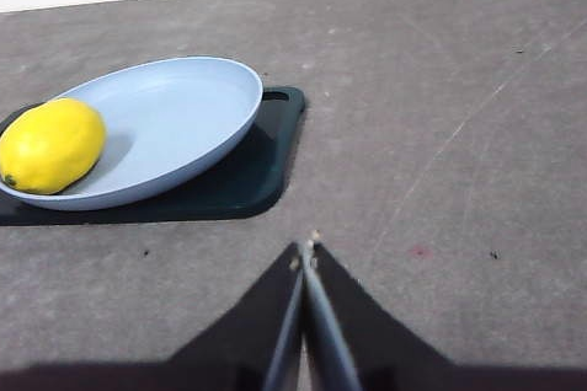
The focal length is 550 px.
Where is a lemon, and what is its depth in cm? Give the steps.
Pixel: (53, 144)
Edge pixels: (1, 176), (98, 116)
Size in the image = √((98 - 1)² + (176 - 116)²) = 114 px
Real size ≈ 7.2 cm
Depth = focal length × real size / size in the image = 550 × 7.2 / 114 = 34.7 cm
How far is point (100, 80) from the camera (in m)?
0.482
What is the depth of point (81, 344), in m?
0.283
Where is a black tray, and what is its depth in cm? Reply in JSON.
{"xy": [244, 185], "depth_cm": 36.7}
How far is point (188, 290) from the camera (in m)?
0.303
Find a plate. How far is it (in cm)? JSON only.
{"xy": [176, 114], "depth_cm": 44.6}
